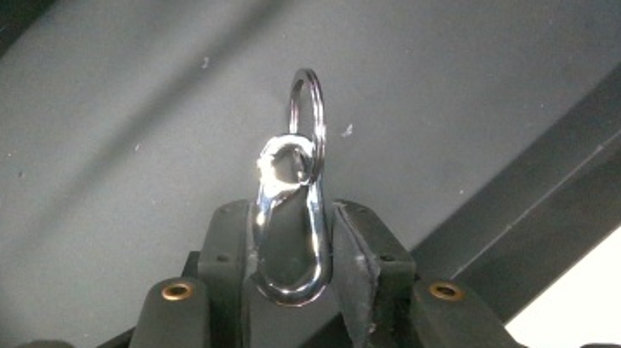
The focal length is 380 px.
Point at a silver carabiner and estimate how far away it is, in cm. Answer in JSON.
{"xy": [299, 293], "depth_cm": 9.5}
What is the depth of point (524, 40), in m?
0.115
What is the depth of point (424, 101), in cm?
11.5
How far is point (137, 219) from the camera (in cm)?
11.6
